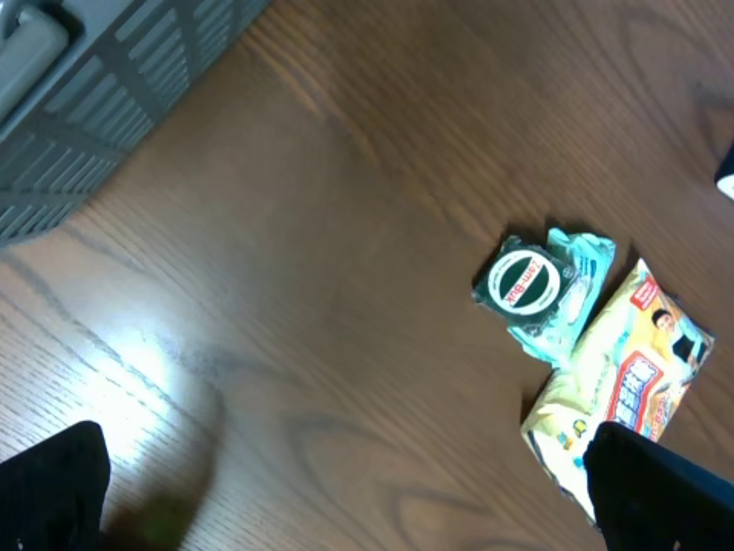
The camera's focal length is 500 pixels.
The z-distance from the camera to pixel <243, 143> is 39.0 centimetres.
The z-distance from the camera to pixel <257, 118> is 39.1 centimetres.
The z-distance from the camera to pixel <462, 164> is 43.2 centimetres.
